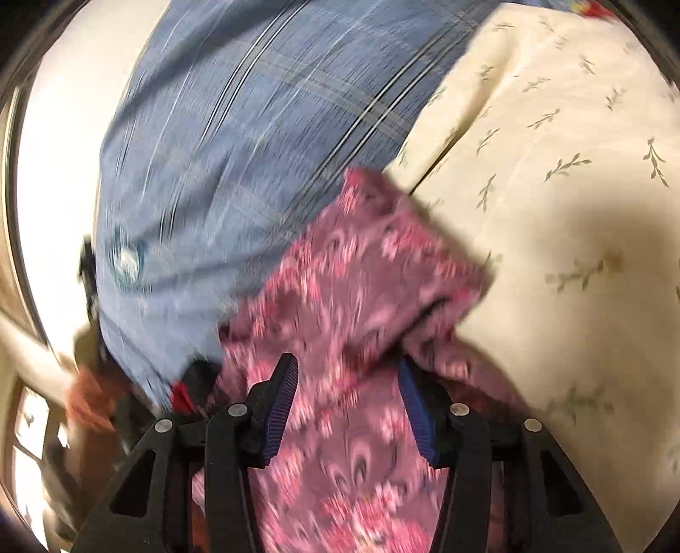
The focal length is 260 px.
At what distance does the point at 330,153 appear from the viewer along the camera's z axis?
0.741ft

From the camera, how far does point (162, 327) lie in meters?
0.397

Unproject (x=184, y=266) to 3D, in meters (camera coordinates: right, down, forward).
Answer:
(-0.225, -0.031, 0.321)

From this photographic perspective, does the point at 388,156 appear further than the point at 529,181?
Yes

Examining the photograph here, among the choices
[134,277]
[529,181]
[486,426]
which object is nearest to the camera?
[486,426]

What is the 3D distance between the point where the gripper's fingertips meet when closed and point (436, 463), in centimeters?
7.4

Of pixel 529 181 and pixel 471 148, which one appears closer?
pixel 529 181

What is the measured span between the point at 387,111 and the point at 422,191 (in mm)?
97

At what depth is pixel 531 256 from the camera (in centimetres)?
7.9

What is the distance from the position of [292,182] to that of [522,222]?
218 millimetres

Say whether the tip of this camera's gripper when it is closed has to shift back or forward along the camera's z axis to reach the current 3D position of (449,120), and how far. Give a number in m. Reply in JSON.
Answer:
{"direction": "forward", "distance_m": 0.033}

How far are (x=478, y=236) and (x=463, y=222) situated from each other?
0.016 m

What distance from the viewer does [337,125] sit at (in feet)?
0.688

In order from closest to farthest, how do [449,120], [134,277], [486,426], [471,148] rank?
[486,426] → [471,148] → [449,120] → [134,277]

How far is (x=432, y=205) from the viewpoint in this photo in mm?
153

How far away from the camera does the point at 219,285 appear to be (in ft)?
1.078

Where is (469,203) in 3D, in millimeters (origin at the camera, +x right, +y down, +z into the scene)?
(67, -45, 122)

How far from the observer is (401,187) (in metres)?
0.196

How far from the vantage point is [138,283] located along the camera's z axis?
1.166ft

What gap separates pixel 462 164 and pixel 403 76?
121mm

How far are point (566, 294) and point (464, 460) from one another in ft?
0.199

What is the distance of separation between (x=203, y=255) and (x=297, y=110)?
21.5 centimetres

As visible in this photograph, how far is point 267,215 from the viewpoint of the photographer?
26.9cm

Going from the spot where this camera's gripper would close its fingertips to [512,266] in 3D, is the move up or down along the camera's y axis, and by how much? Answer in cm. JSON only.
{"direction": "up", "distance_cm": 4.5}

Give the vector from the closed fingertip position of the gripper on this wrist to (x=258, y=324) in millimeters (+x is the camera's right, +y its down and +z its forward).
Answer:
(-89, 1, 133)

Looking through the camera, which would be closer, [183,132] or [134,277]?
[183,132]

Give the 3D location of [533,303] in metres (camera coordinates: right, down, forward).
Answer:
(0.067, 0.005, 0.073)
